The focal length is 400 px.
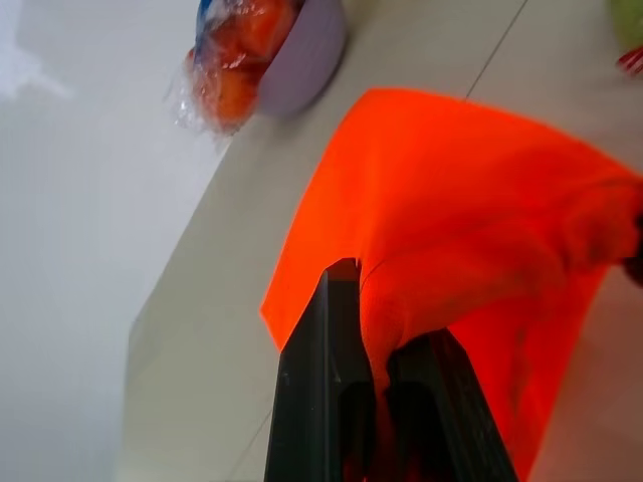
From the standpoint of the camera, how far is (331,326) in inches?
2.49

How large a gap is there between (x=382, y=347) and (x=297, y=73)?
0.314m

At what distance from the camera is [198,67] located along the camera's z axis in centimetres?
30.7

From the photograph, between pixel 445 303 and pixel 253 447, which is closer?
pixel 445 303

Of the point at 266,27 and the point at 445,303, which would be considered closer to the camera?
the point at 445,303

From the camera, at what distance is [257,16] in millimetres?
286

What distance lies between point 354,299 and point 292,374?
1.6 cm

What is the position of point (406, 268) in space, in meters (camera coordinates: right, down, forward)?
(0.015, 0.004, 0.068)

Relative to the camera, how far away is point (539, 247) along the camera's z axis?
0.249 feet

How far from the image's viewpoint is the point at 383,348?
6.3 cm

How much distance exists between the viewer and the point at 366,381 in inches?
2.27

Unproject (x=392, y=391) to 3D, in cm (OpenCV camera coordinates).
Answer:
(1.1, 2.3, 6.1)

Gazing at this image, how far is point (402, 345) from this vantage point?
63mm

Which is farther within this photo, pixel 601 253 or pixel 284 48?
pixel 284 48

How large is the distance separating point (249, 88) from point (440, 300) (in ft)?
0.960

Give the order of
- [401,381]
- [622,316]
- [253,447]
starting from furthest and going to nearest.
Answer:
[253,447], [622,316], [401,381]

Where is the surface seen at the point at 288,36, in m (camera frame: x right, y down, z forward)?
(-0.024, -0.159, 0.305)

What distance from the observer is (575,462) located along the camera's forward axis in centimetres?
10.0

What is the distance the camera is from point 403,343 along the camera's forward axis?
0.063m

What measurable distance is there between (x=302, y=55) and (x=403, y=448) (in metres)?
0.321

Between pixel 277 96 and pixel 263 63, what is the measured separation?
0.037 meters

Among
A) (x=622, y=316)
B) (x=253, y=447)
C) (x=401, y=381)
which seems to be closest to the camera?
(x=401, y=381)

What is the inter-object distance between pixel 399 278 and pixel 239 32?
28.4 cm
